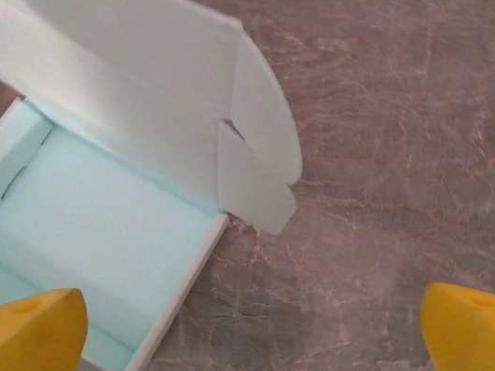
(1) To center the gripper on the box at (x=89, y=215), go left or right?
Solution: left
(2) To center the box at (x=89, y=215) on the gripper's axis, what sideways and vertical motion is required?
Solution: left 11.1 cm and down 6.7 cm
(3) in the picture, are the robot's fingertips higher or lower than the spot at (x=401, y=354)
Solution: higher
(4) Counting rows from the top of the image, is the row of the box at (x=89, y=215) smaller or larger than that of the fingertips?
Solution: smaller
